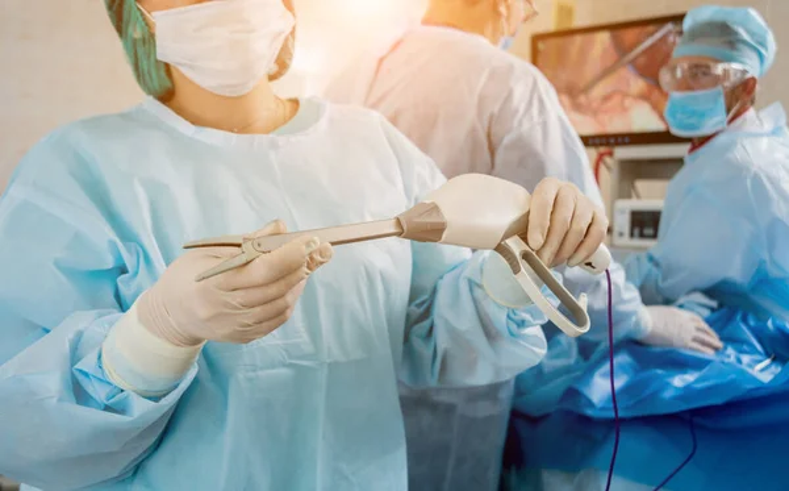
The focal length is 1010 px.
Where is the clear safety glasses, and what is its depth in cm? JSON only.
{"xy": [700, 75], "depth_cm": 186.8}
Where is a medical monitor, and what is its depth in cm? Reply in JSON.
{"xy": [612, 78], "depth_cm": 215.3}
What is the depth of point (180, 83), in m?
1.32
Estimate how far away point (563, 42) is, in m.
2.10
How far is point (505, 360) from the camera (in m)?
1.36
